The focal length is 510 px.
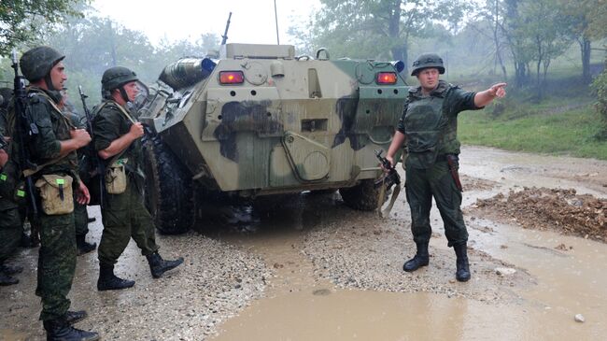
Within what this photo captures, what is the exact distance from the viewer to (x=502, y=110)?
18.3 m

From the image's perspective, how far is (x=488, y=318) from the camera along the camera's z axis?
3.21 metres

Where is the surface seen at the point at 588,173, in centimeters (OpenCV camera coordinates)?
(468, 5, 838)

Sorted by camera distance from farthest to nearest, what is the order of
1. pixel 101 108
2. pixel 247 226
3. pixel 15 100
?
pixel 247 226
pixel 101 108
pixel 15 100

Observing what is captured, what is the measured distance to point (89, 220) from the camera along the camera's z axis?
6301 millimetres

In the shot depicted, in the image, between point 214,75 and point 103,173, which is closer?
point 103,173

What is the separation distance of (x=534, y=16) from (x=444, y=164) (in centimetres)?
1858

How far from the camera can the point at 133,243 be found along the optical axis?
530 centimetres

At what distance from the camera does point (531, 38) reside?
20141 millimetres

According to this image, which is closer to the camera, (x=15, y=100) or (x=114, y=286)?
(x=15, y=100)

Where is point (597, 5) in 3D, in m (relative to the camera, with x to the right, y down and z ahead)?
(8.97, -5.05, 15.59)

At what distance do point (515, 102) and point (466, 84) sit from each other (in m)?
6.85

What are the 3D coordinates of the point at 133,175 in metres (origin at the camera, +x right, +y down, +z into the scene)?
(-1.27, 0.03, 3.79)

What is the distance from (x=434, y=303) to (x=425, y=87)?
5.13ft

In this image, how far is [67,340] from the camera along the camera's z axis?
3.01 m

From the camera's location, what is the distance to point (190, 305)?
349 centimetres

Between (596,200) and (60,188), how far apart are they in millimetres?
5219

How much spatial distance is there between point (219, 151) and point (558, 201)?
3.79m

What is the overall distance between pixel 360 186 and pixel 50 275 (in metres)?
3.66

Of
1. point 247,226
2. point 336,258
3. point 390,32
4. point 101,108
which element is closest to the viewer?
point 101,108

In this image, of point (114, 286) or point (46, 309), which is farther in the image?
point (114, 286)

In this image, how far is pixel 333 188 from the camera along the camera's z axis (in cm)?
530

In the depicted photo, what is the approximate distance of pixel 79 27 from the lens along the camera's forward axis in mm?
35469
